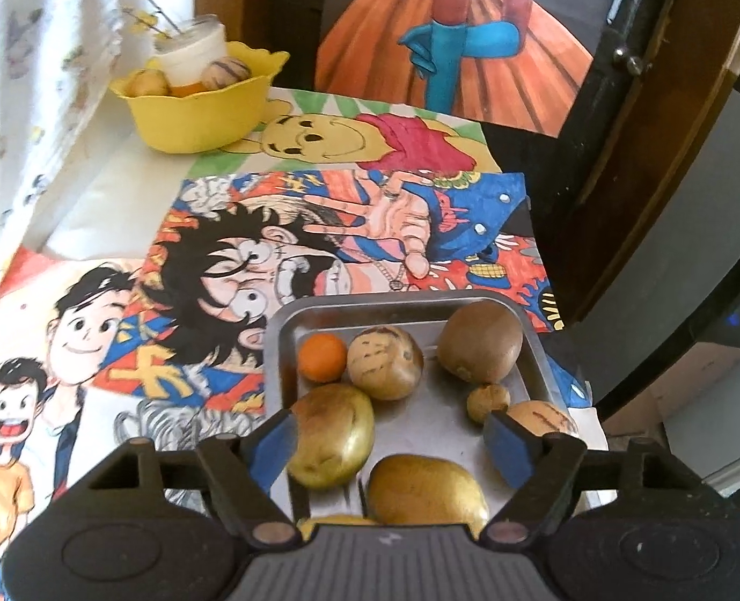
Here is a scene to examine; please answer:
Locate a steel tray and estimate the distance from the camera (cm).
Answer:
(285,335), 26.8 cm

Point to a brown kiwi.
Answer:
[480,342]

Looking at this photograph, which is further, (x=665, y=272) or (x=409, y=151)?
(x=665, y=272)

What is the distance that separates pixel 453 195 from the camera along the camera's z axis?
38.2 cm

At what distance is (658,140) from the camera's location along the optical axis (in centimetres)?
62.8

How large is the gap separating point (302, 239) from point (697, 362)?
2.573ft

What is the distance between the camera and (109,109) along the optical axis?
14.54 inches

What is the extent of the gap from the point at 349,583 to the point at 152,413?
21.9cm

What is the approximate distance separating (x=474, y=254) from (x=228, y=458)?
311 mm

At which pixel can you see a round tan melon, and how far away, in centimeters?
(385, 369), 22.7 centimeters

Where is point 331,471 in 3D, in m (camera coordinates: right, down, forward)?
(-0.020, 0.083, 0.182)

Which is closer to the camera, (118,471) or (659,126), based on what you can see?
(118,471)

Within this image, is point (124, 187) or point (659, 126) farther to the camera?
point (659, 126)

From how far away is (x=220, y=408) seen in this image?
232 millimetres

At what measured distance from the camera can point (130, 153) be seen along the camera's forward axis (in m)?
0.407

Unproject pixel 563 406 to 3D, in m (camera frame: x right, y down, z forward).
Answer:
(0.135, 0.073, 0.247)

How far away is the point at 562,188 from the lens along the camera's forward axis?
3.124 feet

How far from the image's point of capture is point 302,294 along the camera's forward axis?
1.000 ft

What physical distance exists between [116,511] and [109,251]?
1.062 feet

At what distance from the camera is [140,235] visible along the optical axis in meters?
0.322

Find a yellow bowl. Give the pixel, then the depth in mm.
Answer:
(200,105), 342 mm
